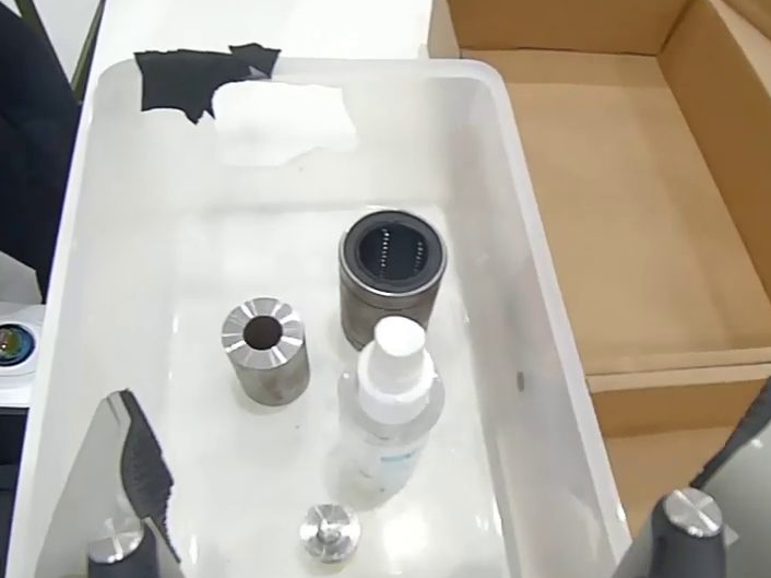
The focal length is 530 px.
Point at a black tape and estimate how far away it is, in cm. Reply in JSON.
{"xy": [188, 82], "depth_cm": 25.0}
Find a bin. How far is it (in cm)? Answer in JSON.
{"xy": [79, 262], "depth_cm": 20.4}
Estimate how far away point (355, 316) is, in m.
0.264
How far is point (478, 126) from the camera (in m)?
0.283
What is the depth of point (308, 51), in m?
0.399
